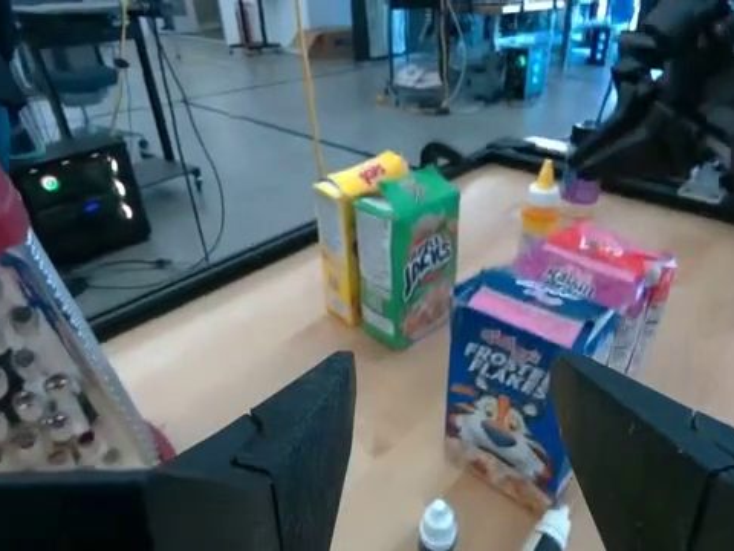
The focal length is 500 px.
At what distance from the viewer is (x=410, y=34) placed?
217.27 inches

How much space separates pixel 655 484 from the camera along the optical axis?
0.066 m

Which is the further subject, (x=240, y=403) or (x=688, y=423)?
(x=240, y=403)

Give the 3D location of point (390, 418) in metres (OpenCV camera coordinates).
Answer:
(0.017, 0.098, 0.338)

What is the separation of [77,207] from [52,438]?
2528mm

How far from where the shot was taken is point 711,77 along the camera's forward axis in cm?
31.6

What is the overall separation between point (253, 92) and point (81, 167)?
3195mm

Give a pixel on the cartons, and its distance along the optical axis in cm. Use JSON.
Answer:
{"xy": [508, 384], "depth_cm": 24.2}

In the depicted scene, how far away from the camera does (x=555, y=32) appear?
16.420 feet

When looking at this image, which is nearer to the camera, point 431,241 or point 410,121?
point 431,241

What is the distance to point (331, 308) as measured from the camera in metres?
0.445

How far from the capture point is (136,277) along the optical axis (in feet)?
7.581

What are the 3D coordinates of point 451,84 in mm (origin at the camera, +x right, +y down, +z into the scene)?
(882, -1965, 5068)

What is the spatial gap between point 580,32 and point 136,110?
4.282 m

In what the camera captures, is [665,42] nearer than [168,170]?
Yes

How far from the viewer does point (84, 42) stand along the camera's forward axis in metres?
2.821

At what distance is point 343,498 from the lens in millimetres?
288

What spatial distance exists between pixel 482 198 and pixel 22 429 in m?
0.560
